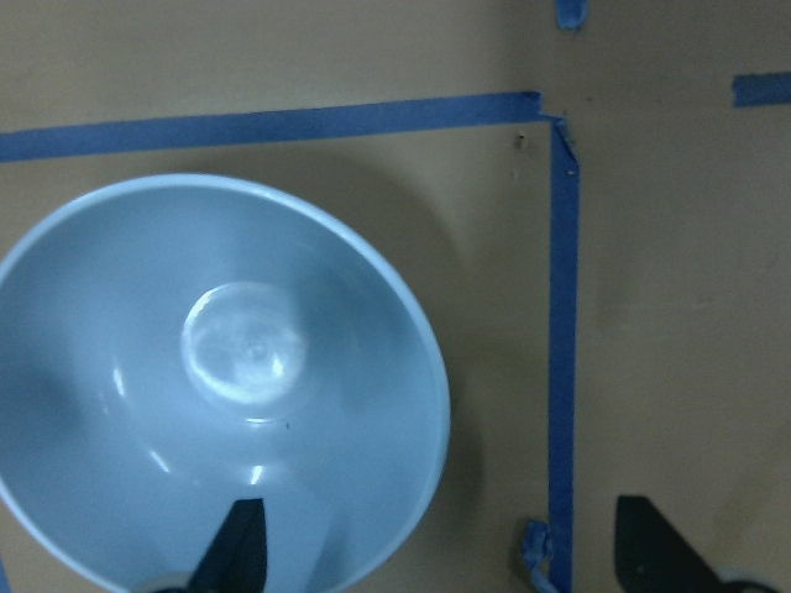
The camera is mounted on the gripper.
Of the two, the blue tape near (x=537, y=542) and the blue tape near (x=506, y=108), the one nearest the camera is the blue tape near (x=506, y=108).
